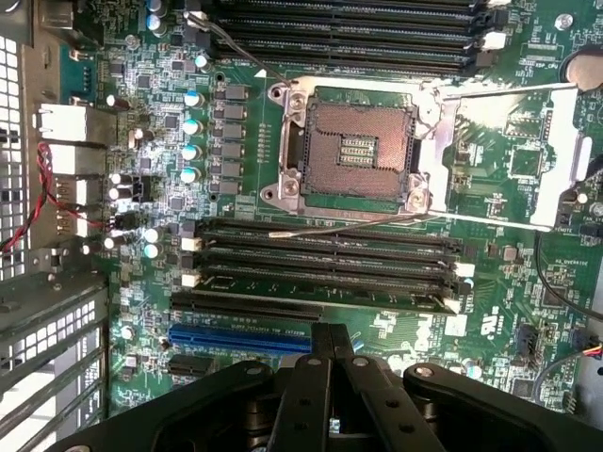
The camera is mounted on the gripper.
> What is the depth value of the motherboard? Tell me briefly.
Estimated at 196mm.
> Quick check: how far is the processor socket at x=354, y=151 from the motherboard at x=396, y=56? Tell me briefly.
It's about 54mm.
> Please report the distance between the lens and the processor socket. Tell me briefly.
204mm.
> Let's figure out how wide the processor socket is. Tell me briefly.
I'd put it at 58mm.
